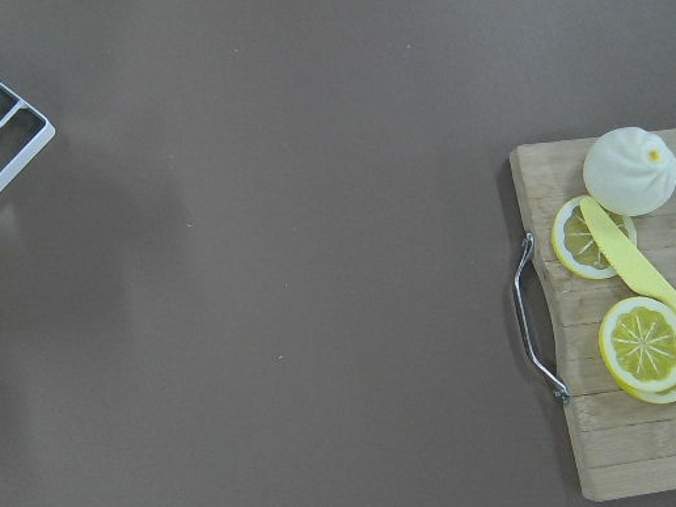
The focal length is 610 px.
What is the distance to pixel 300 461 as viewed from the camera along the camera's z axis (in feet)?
1.246

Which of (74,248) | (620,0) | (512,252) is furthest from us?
(620,0)

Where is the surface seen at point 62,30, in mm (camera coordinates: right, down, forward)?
(-201, -162, 441)

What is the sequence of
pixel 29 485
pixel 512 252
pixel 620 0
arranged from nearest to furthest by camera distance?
pixel 29 485 → pixel 512 252 → pixel 620 0

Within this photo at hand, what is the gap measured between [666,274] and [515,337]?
110mm

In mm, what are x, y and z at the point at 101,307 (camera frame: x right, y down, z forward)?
(-155, 35, 393)

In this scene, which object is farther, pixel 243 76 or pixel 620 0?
pixel 620 0

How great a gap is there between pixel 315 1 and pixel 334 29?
0.027 meters

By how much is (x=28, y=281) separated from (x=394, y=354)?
0.247 metres

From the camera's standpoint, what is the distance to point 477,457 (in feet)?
1.280

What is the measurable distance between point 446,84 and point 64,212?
0.937 ft

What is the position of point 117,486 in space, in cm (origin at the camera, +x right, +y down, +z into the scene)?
(-13.6, 14.4, 36.6)

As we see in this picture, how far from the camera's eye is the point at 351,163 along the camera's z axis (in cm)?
43.4

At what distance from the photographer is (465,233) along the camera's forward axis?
0.428 meters

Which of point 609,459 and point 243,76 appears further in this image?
point 243,76

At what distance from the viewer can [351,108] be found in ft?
1.460

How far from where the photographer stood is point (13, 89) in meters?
0.426

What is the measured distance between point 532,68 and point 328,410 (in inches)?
11.53

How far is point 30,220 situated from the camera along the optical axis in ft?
1.324

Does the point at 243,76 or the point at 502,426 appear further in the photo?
the point at 243,76

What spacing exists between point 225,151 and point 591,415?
29.9 cm

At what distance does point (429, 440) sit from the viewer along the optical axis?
1.280ft

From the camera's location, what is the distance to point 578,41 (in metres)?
0.475
